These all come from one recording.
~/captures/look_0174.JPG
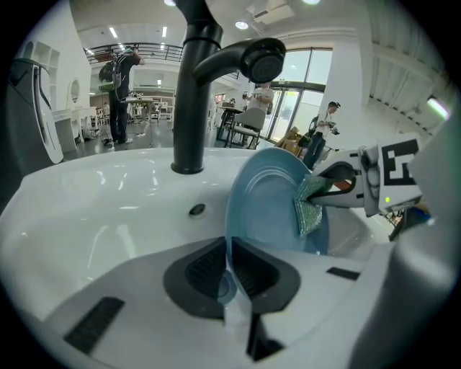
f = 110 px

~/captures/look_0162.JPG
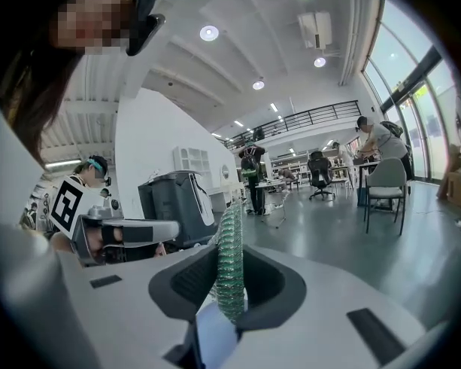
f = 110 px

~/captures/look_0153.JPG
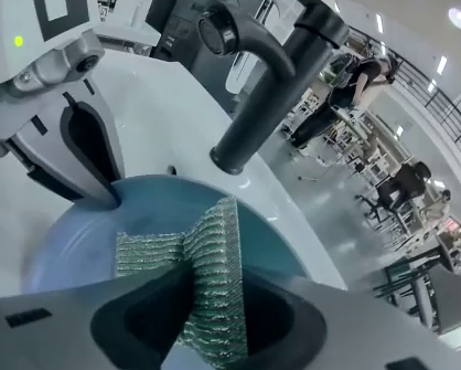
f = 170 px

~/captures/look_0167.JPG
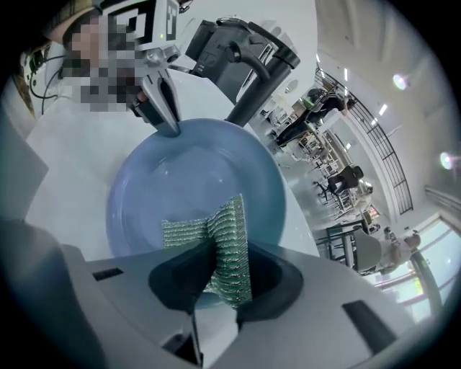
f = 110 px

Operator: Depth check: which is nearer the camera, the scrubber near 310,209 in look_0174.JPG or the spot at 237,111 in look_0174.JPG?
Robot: scrubber near 310,209 in look_0174.JPG
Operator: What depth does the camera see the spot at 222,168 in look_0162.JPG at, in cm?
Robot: 399
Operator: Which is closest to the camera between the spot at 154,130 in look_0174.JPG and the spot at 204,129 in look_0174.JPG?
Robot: spot at 204,129 in look_0174.JPG
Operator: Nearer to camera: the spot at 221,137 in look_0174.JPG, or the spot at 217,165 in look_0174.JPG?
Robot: spot at 217,165 in look_0174.JPG
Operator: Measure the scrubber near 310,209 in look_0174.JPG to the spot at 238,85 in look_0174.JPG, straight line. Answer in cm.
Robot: 670
